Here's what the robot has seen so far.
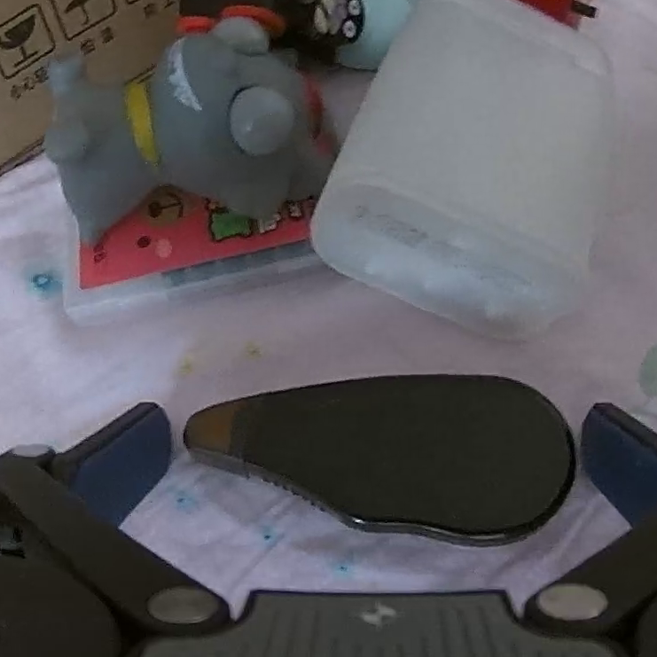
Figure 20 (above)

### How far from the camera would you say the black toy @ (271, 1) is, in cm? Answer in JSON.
{"estimate_cm": 17.0}

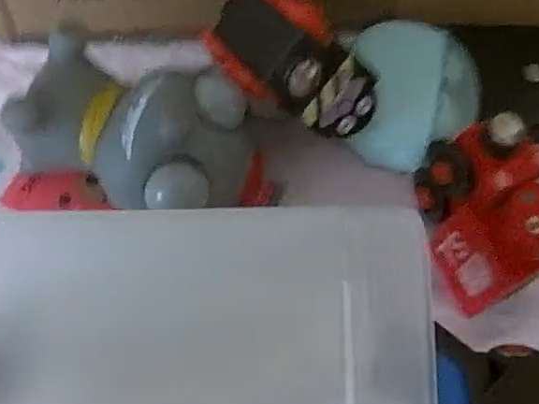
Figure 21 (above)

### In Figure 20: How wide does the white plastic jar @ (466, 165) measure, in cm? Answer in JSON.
{"estimate_cm": 6.3}

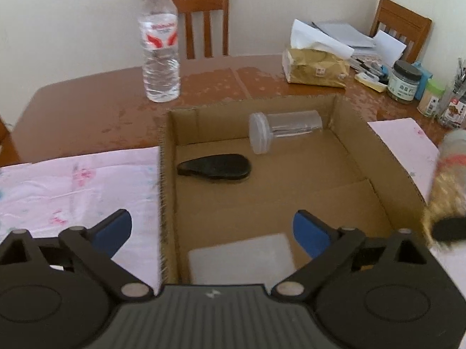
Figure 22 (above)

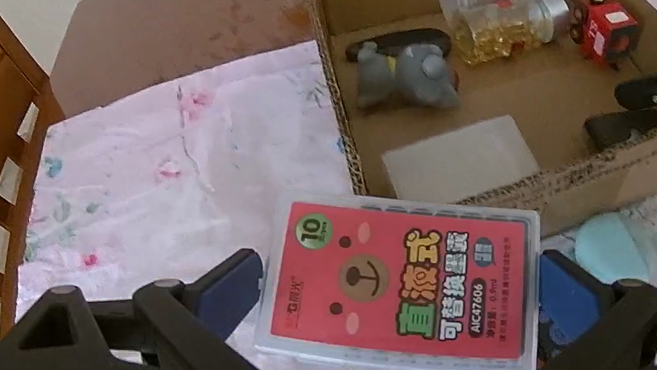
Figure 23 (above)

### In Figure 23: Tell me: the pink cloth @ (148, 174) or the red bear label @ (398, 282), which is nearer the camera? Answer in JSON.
{"estimate": "red bear label"}

